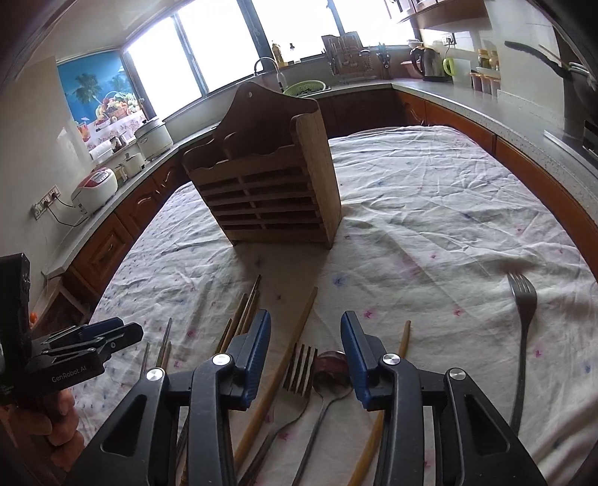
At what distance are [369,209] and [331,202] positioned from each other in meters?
0.059

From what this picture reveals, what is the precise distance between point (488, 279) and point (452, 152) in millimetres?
285

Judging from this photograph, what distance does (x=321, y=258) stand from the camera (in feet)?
0.782

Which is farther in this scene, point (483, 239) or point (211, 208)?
point (211, 208)

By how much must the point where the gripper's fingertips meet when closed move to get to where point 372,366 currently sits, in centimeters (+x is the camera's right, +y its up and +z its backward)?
(2.4, -0.4, 5.5)

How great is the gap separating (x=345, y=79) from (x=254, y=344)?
173.0cm

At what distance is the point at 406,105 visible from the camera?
86.2 cm

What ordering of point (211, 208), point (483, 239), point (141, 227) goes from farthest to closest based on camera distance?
point (141, 227) → point (211, 208) → point (483, 239)

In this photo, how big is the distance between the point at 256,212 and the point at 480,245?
24.1 centimetres

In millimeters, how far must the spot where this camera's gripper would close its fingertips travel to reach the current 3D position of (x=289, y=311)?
76

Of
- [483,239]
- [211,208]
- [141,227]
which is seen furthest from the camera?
[141,227]

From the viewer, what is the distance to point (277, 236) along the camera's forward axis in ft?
0.855

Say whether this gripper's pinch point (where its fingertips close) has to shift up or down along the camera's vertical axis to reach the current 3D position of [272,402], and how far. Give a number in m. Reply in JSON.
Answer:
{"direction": "down", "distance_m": 0.072}

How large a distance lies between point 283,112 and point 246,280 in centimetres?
18.5

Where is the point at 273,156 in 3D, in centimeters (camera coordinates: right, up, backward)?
(-2.6, 8.6, -18.2)

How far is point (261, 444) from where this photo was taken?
123 millimetres

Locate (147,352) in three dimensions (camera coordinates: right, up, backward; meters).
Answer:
(-0.183, -0.112, -0.207)

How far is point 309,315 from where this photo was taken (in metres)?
0.194

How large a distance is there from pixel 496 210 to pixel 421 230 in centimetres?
11.6

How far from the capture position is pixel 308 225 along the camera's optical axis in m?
0.233

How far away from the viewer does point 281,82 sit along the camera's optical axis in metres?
1.313

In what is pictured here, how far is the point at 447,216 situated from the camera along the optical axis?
22.4cm

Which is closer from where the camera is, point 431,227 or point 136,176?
point 431,227

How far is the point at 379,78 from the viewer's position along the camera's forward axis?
1.182 metres

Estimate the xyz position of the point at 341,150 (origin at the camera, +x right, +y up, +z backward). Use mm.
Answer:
(74, 212, -423)

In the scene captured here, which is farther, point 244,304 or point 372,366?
point 244,304

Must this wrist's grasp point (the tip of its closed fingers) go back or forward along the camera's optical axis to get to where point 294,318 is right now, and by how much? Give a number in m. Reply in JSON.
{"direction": "forward", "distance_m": 0.067}
